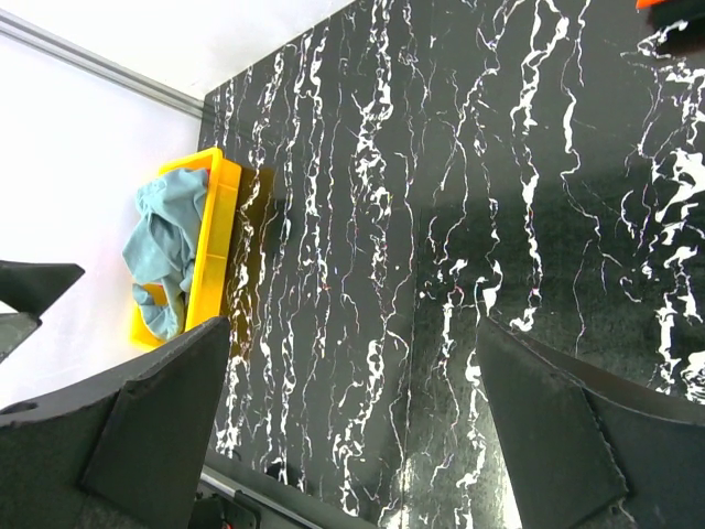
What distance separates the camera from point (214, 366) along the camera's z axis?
0.13 meters

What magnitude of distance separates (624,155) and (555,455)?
354mm

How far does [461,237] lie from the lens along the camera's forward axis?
1.501 feet

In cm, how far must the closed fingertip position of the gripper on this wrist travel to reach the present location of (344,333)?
40.5

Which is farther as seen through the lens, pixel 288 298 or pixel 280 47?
pixel 280 47

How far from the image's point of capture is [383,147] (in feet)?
1.82

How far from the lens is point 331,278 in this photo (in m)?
0.58

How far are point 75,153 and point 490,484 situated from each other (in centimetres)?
88.0

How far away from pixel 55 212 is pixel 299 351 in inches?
21.71

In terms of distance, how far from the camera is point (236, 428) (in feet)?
2.22

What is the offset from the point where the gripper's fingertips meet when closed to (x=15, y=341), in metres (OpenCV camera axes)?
(-0.253, 0.034, 0.169)

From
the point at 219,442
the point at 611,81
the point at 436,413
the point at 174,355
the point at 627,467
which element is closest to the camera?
the point at 627,467

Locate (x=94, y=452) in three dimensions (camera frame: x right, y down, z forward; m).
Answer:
(-0.045, 0.031, 0.073)

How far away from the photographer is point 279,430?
606 mm

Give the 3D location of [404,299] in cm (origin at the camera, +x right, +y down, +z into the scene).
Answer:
(5.5, 3.4, 49.4)

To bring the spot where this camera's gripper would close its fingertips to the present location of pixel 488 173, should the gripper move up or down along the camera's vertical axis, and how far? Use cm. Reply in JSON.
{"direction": "up", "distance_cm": 11.9}

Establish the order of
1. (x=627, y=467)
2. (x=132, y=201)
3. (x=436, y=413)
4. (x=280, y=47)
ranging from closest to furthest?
1. (x=627, y=467)
2. (x=436, y=413)
3. (x=280, y=47)
4. (x=132, y=201)

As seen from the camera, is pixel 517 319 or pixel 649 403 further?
pixel 517 319

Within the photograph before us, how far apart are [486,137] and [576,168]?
0.340 feet

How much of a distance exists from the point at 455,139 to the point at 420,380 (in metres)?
0.27

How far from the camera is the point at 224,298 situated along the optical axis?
759 millimetres

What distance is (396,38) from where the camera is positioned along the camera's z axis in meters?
0.57

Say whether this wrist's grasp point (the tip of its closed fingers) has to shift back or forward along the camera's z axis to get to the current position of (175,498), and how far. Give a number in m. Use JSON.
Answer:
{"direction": "back", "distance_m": 0.045}

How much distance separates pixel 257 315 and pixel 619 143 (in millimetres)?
529

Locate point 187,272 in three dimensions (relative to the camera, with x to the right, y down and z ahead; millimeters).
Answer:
(-294, 6, 748)

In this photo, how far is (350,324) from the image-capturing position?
544mm

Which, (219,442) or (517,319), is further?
(219,442)
